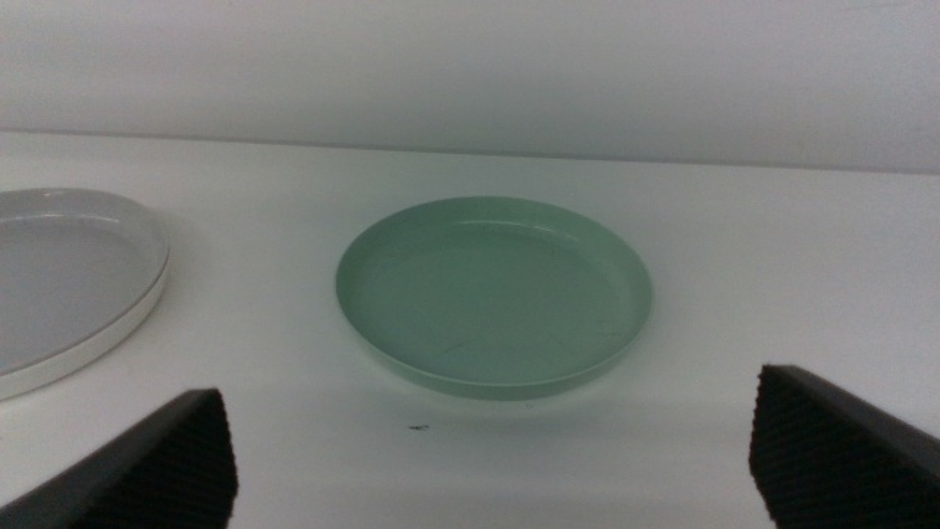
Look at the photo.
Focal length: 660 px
Query: What distance along the pointing axis separates the jaws from the green bowl at (492, 294)?
Result: 11.2 in
